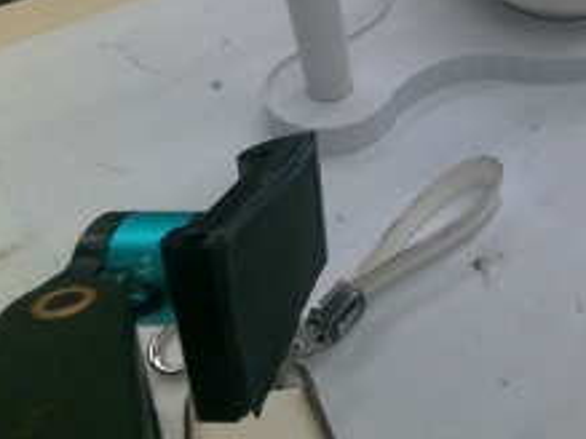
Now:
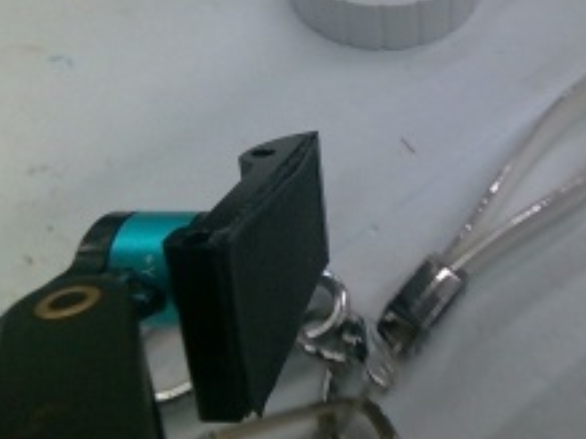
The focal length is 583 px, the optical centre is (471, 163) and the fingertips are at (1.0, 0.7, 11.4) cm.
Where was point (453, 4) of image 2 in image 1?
[373, 124]
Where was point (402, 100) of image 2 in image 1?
[338, 188]
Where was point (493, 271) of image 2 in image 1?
[387, 293]
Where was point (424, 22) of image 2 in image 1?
[353, 137]
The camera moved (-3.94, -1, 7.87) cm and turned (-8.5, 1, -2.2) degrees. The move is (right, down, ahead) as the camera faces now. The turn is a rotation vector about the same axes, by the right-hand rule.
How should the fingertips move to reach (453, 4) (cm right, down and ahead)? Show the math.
Match in image 1: (373, 124)
Lens distortion: small
With the camera's turn undone = (373, 124) rotated by (8.5, -1, 2.2) degrees = (364, 31)
Shift in x = 364 - 453 = -89 px
Pixels from centre = 364 - 471 = -107 px
Depth = (focal length * move right - pixels from centre * move ahead) / shift = (583 * (-3.94) - (-107) * 7.87) / (-89) = (-2297.02 - (-842.09)) / (-89) = -1454.93 / (-89) = 16.3 cm
Right of the camera = (x - centre x) * depth / focal length = (453 - 471) * 16.3 / 583 = -0.5 cm
Down from the camera = (y - centre y) * depth / focal length = (4 - 163) * 16.3 / 583 = -4.4 cm
From the fingertips = (right, down, depth) - fingertips = (-0.5, -4.4, 16.3) - (1.0, 0.7, 11.4) = (-1.5, -5.1, 4.9) cm
Would closing now pinch that exact spot? no
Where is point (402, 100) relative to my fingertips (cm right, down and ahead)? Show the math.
Match in image 1: (338, 188)
Lens distortion: small
With the camera's turn undone = (338, 188) rotated by (8.5, -1, 2.2) degrees = (327, 96)
Shift in x = 327 - 402 = -75 px
Pixels from centre = 327 - 471 = -144 px
Depth = (focal length * move right - pixels from centre * move ahead) / shift = (583 * (-3.94) - (-144) * 7.87) / (-75) = (-2297.02 - (-1133.28)) / (-75) = -1163.74 / (-75) = 15.5 cm
Right of the camera = (x - centre x) * depth / focal length = (402 - 471) * 15.5 / 583 = -1.8 cm
Down from the camera = (y - centre y) * depth / focal length = (100 - 163) * 15.5 / 583 = -1.7 cm
From the fingertips = (right, down, depth) - fingertips = (-1.8, -1.7, 15.5) - (1.0, 0.7, 11.4) = (-2.8, -2.4, 4.1) cm
Would closing now pinch that exact spot? no
